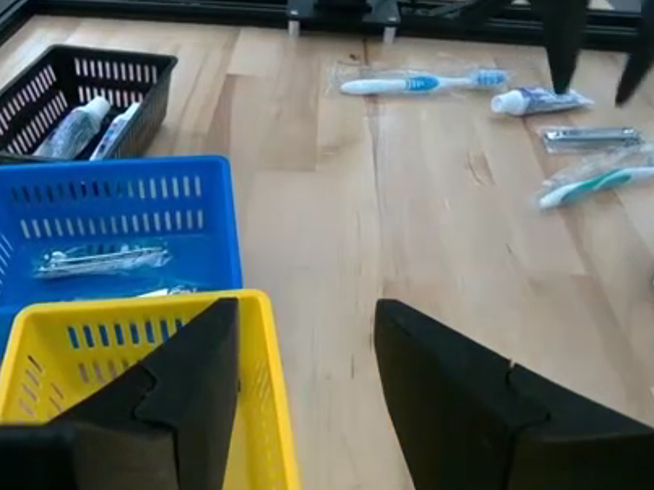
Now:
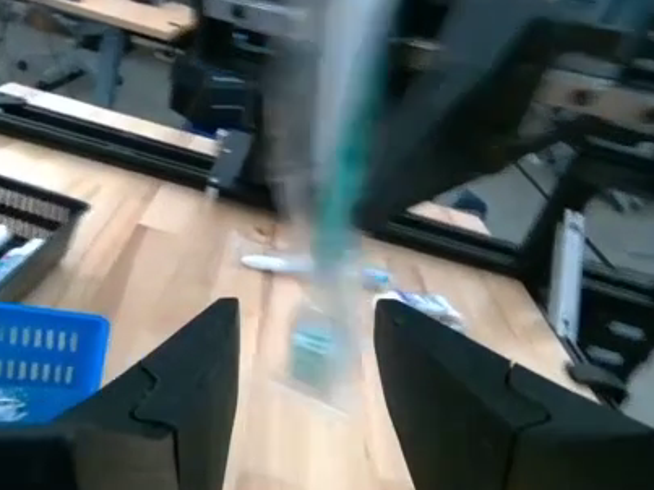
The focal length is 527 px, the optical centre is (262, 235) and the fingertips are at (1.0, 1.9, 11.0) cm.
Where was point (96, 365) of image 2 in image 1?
[226, 206]
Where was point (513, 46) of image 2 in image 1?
out of view
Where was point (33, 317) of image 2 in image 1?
[155, 168]
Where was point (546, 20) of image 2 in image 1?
out of view
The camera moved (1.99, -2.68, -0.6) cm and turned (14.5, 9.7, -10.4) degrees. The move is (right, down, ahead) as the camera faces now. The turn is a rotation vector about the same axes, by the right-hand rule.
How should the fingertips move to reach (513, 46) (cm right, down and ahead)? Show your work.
Match in image 1: out of view, so can't triangulate
Depth by eye ~ 14.9 cm
Right of the camera = (x - centre x) * depth / focal length = (513 - 262) * 14.9 / 527 = 7.1 cm
Down from the camera = (y - centre y) * depth / focal length = (46 - 235) * 14.9 / 527 = -5.3 cm
From the fingertips = (right, down, depth) - fingertips = (7.1, -5.3, 14.9) - (1.0, 1.9, 11.0) = (6.1, -7.2, 3.9) cm
Between the fingers? no
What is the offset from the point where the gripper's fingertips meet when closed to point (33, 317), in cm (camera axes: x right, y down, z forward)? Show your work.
Match in image 1: (155, 168)
Lens distortion: small
Without the rotation = (155, 168) rotated by (-14.5, -9.7, 10.4) degrees = (61, 274)
Parallax in y = 274 - 317 = -43 px
Pixels from centre = 274 - 235 = 39 px
Depth = (focal length * move down - pixels from centre * move ahead) / parallax = (527 * (-2.68) - 39 * (-0.6)) / (-43) = (-1412.36 - (-23.4)) / (-43) = -1388.96 / (-43) = 32.3 cm
Right of the camera = (x - centre x) * depth / focal length = (33 - 262) * 32.3 / 527 = -14.0 cm
Down from the camera = (y - centre y) * depth / focal length = (317 - 235) * 32.3 / 527 = 5.0 cm
From the fingertips = (right, down, depth) - fingertips = (-14.0, 5.0, 32.3) - (1.0, 1.9, 11.0) = (-15.0, 3.1, 21.3) cm
Between the fingers? no
